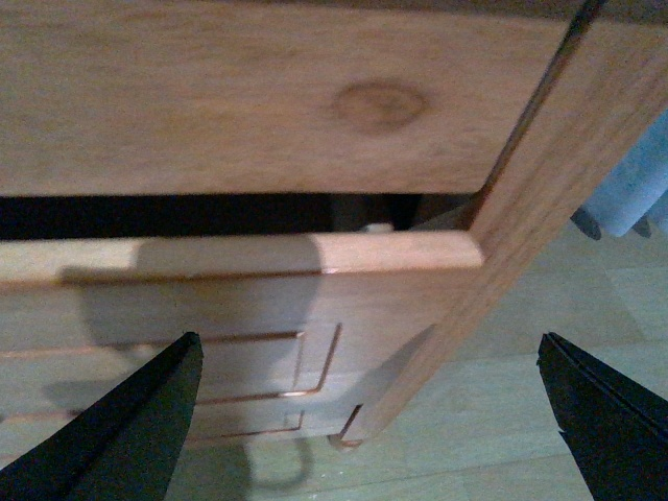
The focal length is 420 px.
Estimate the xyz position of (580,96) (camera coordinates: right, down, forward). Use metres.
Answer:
(0.057, -0.037, 0.095)

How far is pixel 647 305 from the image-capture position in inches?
25.01

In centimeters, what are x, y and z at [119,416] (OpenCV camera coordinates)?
(-3.7, 2.8, 7.0)

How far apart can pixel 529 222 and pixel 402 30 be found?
0.268 ft

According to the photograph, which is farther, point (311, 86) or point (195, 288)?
point (195, 288)

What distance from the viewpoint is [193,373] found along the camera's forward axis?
0.096 meters

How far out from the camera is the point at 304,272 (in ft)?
0.407

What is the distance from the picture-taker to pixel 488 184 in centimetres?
11.9

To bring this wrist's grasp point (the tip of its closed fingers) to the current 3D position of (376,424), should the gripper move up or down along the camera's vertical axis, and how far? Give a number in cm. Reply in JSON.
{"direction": "down", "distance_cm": 11.7}

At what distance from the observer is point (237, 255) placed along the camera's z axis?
0.121m

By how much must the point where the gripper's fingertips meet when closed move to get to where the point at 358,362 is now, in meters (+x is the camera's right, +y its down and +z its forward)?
(0.004, 0.029, 0.099)

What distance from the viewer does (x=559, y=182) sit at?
119 millimetres

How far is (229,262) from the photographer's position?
0.120 meters

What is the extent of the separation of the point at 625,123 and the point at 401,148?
0.190ft

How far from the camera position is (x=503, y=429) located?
1.622 ft

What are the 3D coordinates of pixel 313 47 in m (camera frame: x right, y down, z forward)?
(-0.004, -0.039, 0.077)

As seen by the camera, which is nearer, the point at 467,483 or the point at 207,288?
the point at 207,288

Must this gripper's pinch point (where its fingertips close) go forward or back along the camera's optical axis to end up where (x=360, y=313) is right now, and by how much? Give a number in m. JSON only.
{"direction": "forward", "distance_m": 0.051}

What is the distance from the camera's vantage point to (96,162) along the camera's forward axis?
94mm

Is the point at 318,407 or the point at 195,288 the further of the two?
the point at 318,407

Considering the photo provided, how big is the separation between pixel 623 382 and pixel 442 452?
1.451 ft

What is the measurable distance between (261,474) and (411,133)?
43.5cm

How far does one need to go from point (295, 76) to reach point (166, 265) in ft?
0.215

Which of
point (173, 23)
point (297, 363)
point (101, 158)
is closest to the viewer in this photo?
point (173, 23)

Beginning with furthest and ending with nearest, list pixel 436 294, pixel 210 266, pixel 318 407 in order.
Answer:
pixel 318 407
pixel 436 294
pixel 210 266

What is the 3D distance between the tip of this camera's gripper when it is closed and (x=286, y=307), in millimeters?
47

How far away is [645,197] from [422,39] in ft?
2.299
